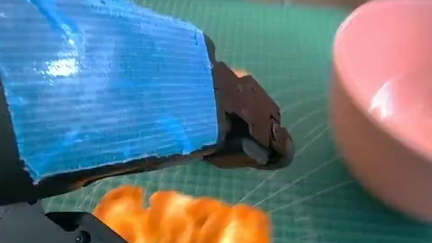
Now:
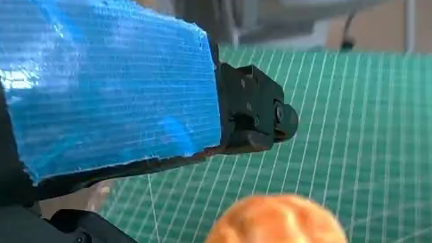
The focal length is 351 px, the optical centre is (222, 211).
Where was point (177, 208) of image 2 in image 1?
hidden
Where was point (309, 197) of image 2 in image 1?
hidden
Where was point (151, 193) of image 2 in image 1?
hidden
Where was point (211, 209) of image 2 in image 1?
hidden
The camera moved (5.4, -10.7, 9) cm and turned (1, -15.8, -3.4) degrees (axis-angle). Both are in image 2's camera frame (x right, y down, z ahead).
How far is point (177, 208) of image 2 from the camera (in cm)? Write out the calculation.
Match in image 1: hidden, so can't triangulate
Depth by eye ≈ 24.3 cm
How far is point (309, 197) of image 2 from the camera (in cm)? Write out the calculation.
Match in image 1: hidden, so can't triangulate
Depth by eye ≈ 23.5 cm
